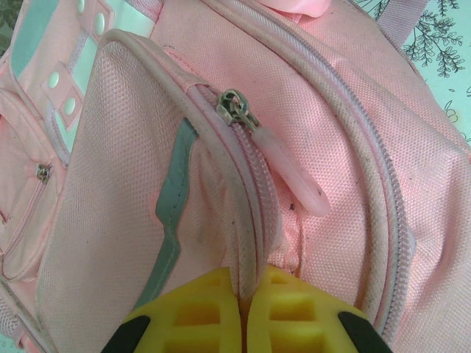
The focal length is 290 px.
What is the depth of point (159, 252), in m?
0.108
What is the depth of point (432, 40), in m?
0.188
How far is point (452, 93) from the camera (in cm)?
18.0
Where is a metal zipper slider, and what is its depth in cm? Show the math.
Pixel: (232, 107)
Endpoints: (221, 94), (325, 214)
Span in the image = √((325 - 221)² + (214 - 94)²) = 159 px
True span ≈ 4.6 cm
Distance = focal length × true span / span in the image = 290 × 4.6 / 159 = 8.4 cm
